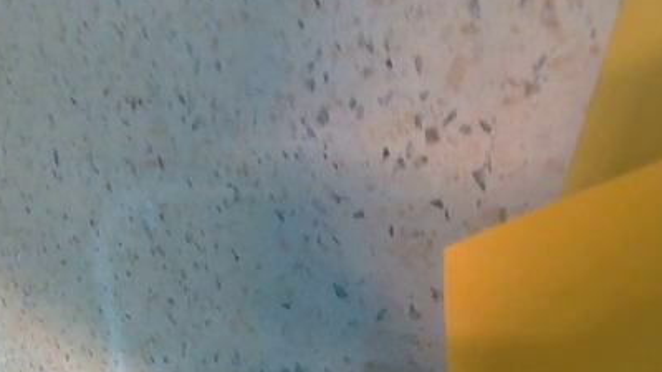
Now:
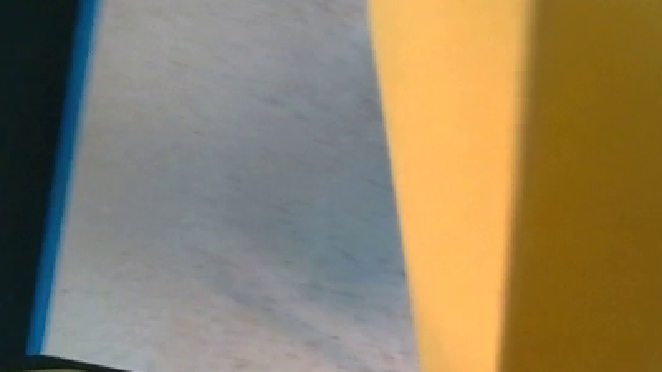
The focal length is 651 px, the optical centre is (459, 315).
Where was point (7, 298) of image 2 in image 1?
out of view
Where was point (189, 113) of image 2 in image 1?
out of view
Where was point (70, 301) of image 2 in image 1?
out of view
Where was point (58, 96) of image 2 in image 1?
out of view
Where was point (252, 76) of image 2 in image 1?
out of view
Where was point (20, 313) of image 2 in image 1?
out of view
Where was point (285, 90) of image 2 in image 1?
out of view
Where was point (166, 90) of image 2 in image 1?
out of view
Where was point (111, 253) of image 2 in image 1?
out of view
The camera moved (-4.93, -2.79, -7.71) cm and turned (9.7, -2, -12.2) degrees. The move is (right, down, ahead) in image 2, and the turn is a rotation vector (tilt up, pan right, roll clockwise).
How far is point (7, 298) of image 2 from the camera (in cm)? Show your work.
In image 1: out of view, so can't triangulate
Depth ≈ 62.0 cm
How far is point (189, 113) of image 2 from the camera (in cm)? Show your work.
In image 1: out of view, so can't triangulate
Depth ≈ 41.2 cm
